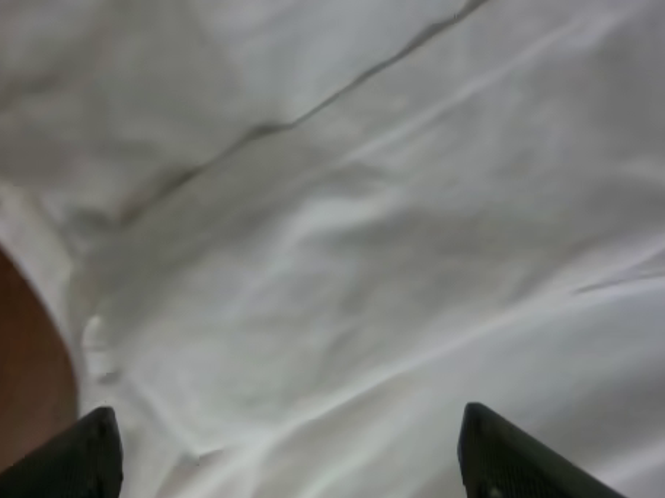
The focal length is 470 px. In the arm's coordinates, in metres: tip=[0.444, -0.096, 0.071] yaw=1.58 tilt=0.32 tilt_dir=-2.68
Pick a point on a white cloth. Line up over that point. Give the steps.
White cloth: at (323, 262)
Going straight down, the gripper lands at: (324, 321)
Gap right in the image ≈ -0.001 m
Gap up in the image ≈ 0.022 m
Image right, in the arm's axes = (cos(yaw), sin(yaw)) = (cos(1.58), sin(1.58)) = (-0.009, 1.000)
Image up, in the arm's axes = (-sin(yaw), cos(yaw)) = (-1.000, -0.009)
Move = gap right · image right + gap up · image up = -0.001 · (-0.009, 1.000) + 0.022 · (-1.000, -0.009) = (-0.022, -0.001) m
New position = tip + move = (0.444, -0.096) + (-0.022, -0.001) = (0.422, -0.097) m
Distance to move = √((-0.022)² + (-0.001)²) = 0.022 m
Lined up already (within 0.02 m)? 0.022 ≥ 0.02, so no
